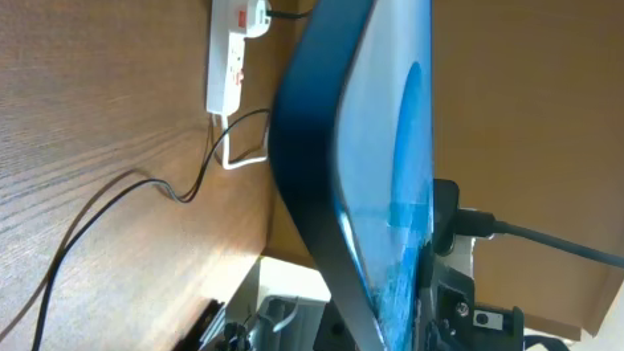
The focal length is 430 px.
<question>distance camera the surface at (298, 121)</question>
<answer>5 cm</answer>
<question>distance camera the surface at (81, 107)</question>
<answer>34 cm</answer>
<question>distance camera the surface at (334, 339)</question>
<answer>23 cm</answer>
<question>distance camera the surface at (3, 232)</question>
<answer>29 cm</answer>
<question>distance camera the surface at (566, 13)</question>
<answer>75 cm</answer>
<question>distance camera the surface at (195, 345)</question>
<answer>68 cm</answer>
